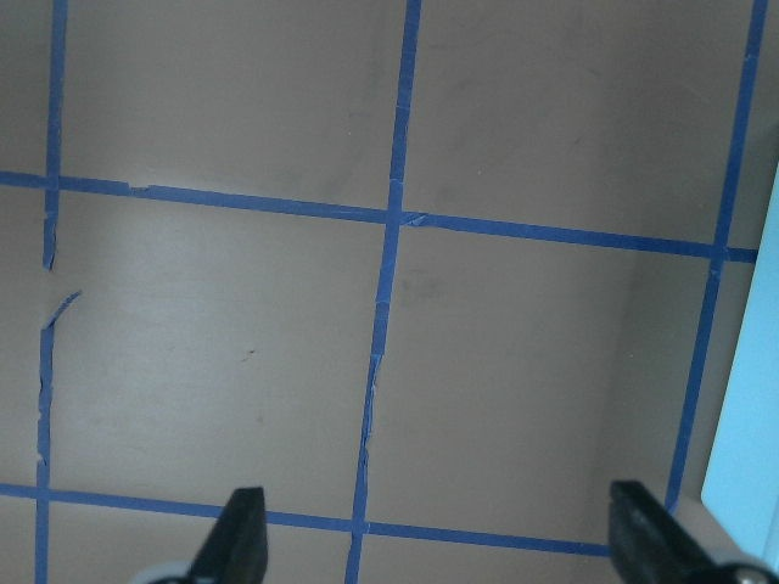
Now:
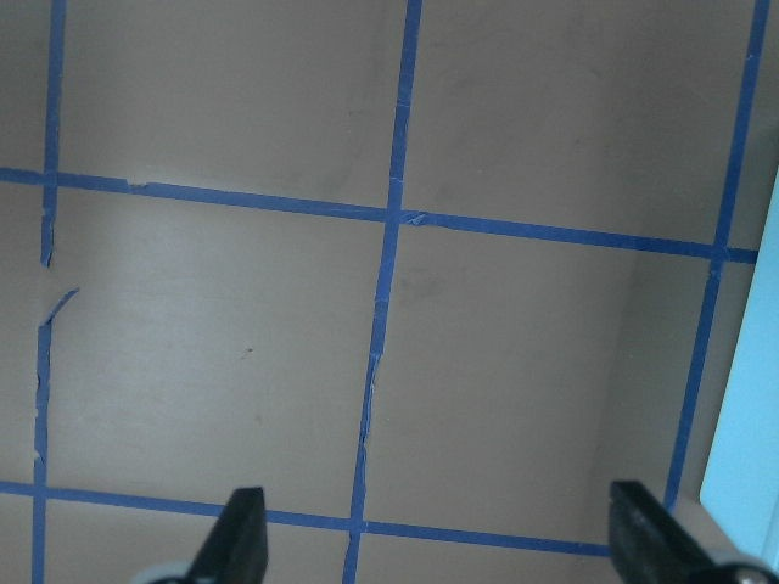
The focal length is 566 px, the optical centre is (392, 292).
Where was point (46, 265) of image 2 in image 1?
[49, 268]
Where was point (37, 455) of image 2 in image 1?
[39, 458]
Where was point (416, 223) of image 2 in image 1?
[417, 224]
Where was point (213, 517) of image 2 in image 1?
[213, 518]
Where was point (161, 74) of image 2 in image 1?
[162, 78]
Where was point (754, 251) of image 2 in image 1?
[753, 250]
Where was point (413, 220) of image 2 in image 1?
[413, 222]
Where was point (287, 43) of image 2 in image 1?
[287, 46]
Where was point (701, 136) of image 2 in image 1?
[700, 136]
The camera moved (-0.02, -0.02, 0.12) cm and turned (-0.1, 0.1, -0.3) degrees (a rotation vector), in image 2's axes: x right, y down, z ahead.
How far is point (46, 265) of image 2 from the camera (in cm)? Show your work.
In image 1: (49, 268)
Lens distortion: small
With the camera's turn undone = (49, 268) rotated by (0.1, -0.1, 0.3) degrees = (48, 265)
Shift in x = 48 − 46 = 2 px, too small to triangulate
Depth ≈ 41.5 cm
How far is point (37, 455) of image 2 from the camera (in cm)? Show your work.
In image 1: (39, 458)
Lens distortion: small
With the camera's turn undone = (39, 458) rotated by (0.1, -0.1, 0.3) degrees = (37, 455)
Shift in x = 37 − 37 = 0 px, too small to triangulate
Depth ≈ 43.6 cm
